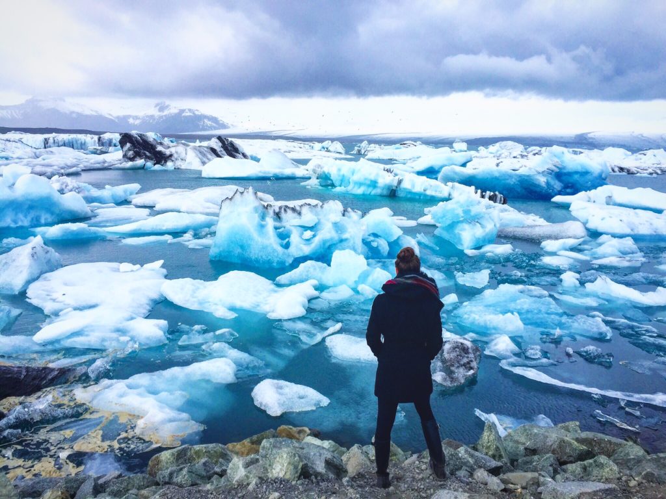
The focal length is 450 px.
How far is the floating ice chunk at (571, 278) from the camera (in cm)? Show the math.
Edges: (559, 277), (579, 277)
Actual span ≈ 35.6 cm
Span in pixels = 579 - 559 = 20 px
Distance from the camera = focal length · actual span / span in pixels = 450 · 35.6 / 20 = 801.0 cm
